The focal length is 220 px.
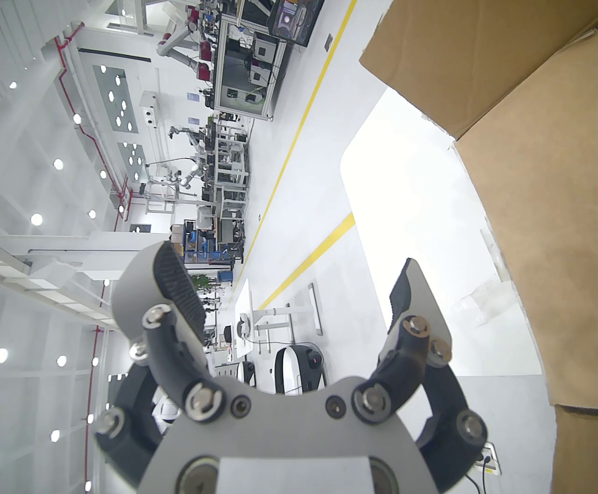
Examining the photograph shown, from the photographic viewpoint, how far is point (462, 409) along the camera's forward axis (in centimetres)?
6.5

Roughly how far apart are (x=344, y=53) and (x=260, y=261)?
9.634 ft

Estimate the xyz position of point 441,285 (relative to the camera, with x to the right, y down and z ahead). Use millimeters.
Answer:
(264, 64, 383)

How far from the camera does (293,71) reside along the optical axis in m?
2.560

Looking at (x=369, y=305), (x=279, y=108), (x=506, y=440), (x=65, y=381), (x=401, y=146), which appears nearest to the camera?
(x=401, y=146)

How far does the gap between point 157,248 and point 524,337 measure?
16.70 inches

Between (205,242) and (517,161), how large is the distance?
5.983 metres

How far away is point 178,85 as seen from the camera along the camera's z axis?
6.034 m

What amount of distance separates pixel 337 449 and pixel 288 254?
2.626 meters

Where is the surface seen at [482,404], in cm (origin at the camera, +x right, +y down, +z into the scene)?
(74.3, 60.5, 79.5)

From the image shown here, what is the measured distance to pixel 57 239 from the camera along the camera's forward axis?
15.923 feet

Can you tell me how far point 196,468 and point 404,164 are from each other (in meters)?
0.534

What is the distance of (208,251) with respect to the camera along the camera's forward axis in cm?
567.9

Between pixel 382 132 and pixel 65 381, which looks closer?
pixel 382 132

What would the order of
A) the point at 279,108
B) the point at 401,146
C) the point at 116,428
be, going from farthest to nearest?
the point at 279,108 > the point at 401,146 > the point at 116,428

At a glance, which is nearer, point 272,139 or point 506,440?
point 506,440

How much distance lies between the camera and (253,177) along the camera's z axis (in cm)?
435.3

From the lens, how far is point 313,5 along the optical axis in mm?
1943

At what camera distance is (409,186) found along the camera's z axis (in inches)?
17.67

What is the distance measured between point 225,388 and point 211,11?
148.58 inches

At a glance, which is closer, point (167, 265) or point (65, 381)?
point (167, 265)

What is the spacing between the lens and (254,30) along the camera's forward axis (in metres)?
2.386

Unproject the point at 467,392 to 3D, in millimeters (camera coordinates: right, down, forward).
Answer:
(716, 585, 850)
